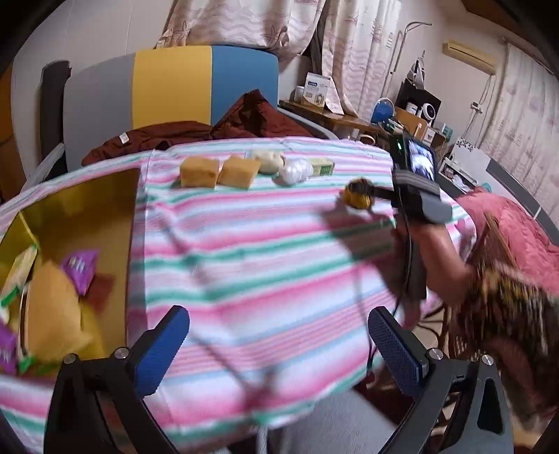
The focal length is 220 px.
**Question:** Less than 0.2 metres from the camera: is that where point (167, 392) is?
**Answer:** Yes

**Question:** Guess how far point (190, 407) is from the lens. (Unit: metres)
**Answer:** That's 0.118 metres.

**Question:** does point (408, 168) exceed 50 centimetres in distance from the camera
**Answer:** No

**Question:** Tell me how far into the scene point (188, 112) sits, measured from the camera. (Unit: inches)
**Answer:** The depth is 30.9 inches.

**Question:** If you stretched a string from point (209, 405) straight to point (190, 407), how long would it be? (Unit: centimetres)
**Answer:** My estimate is 1.5 centimetres.

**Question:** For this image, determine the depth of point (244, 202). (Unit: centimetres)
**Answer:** 31.1 centimetres from the camera.

